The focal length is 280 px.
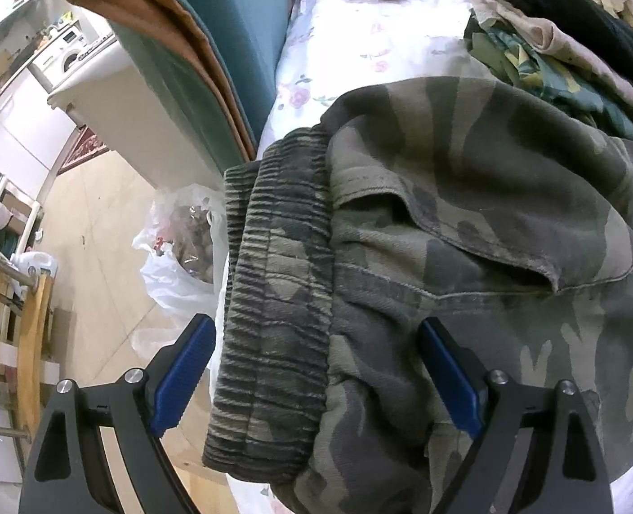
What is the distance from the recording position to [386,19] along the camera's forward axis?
264mm

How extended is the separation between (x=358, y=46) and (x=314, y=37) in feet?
0.153

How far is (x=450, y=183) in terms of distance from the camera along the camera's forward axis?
11.5cm

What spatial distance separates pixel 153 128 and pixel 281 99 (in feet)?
1.169

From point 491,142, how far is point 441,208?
41 millimetres

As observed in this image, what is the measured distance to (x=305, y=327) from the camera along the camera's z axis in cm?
9.3

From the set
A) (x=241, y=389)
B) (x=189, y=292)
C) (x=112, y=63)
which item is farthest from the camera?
(x=189, y=292)

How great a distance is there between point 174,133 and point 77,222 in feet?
3.510

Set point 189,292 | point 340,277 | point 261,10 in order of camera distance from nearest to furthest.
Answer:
point 340,277
point 261,10
point 189,292

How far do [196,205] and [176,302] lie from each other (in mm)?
212

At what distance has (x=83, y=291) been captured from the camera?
2.602 feet

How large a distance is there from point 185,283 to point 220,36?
19.27 inches

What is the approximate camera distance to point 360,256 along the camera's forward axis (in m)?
0.107

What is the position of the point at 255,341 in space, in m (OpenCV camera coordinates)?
(-0.020, 0.028, 0.088)

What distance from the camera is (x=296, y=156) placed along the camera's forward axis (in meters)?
0.118

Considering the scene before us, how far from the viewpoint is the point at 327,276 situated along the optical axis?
10.3 centimetres

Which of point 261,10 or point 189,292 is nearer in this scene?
point 261,10

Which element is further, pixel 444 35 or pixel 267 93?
pixel 444 35

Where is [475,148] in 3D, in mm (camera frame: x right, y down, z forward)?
(72, -48, 103)

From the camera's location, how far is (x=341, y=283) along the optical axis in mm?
103

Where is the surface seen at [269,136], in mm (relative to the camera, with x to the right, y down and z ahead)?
(-31, -80, 170)

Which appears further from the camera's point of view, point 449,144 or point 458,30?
point 458,30

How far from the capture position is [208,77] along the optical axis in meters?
0.122
